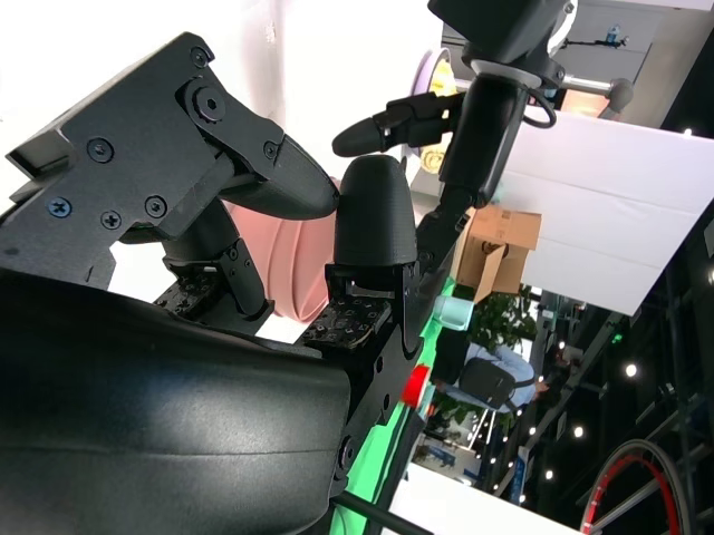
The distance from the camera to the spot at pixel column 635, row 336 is 442.1 cm.
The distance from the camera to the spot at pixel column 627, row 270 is 222.1 cm.
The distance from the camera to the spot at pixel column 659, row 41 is 341.1 cm.
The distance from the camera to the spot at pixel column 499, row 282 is 215.4 cm.
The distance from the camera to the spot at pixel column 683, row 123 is 371.9 cm.
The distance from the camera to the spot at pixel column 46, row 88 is 18.6 cm.
